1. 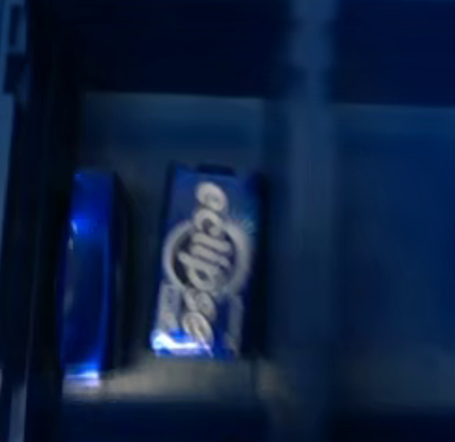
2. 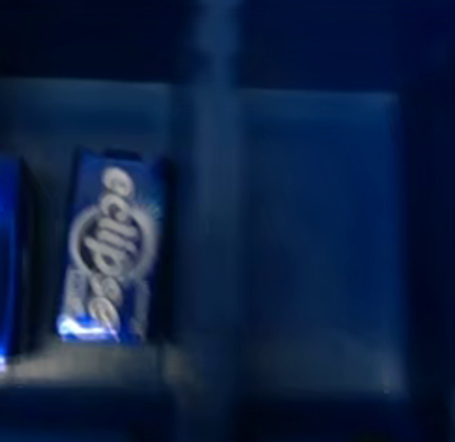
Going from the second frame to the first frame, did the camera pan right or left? left
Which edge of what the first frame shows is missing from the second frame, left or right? left
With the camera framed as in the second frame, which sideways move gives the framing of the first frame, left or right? left
